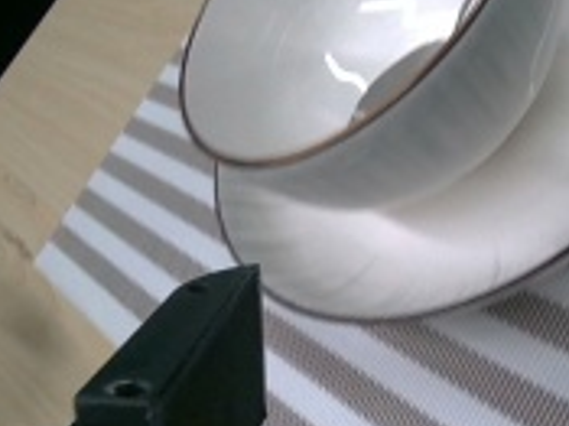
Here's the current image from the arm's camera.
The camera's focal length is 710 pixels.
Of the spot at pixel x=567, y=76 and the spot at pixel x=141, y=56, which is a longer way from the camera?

The spot at pixel x=141, y=56.

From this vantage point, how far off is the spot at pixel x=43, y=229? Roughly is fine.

~406 millimetres.

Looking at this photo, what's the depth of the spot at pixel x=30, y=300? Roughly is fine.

~378 millimetres.

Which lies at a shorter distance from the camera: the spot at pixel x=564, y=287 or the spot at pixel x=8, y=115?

The spot at pixel x=564, y=287.

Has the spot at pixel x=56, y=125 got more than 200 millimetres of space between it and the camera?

Yes.

